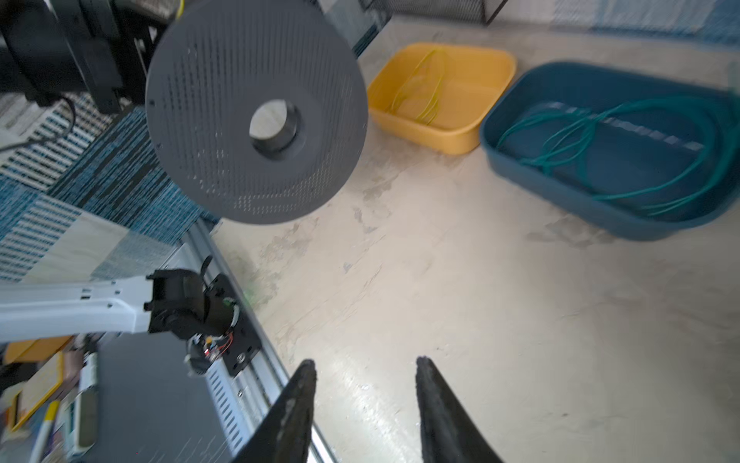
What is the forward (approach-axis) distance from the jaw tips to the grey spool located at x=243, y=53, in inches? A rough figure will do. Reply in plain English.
Ignoring sideways offset, the grey spool located at x=243, y=53 is ahead of the fingertips along the gripper's axis by 7 inches.
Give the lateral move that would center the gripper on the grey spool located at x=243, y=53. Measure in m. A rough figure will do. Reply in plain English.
To line the gripper up with the grey spool located at x=243, y=53, it needs to move 0.09 metres to the left.
